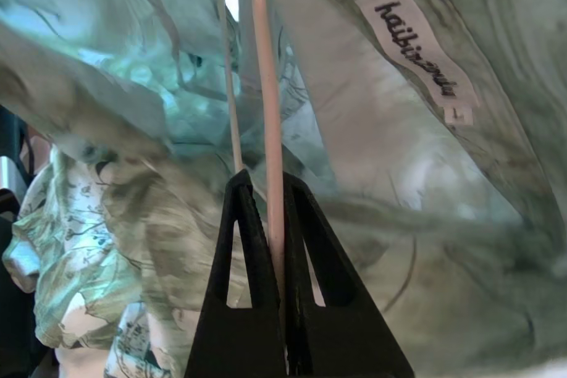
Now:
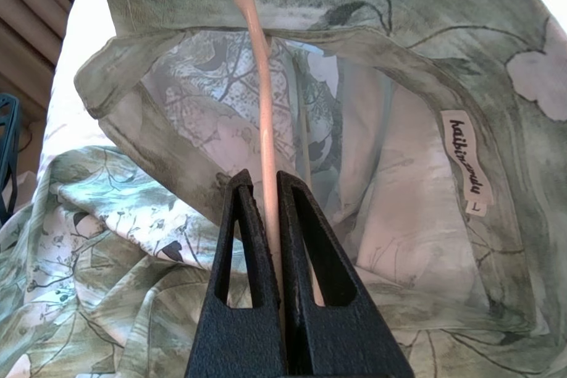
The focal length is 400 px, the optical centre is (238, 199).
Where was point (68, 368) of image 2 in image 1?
[118, 299]
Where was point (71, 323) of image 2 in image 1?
[115, 263]
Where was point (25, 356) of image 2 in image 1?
[78, 294]
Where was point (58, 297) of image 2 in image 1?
[96, 241]
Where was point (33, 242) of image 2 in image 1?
[62, 195]
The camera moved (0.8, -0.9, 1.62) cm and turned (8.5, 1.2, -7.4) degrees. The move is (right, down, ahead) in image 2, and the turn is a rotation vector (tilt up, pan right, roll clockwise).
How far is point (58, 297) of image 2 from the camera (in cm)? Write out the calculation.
Match in image 1: (96, 241)
Lens distortion: small
With the camera's turn undone = (96, 241) rotated by (-8.5, -1.2, 7.4) degrees = (75, 283)
Parallax in x = 75 - 58 = 17 px
Pixels from centre = 75 - 238 = -163 px
Depth = (focal length × move right - pixels from centre × move ahead) / parallax = (400 × 0.8 - (-163) × 1.62) / 17 = (320 - (-264.06)) / 17 = 584.06 / 17 = 34.4 cm
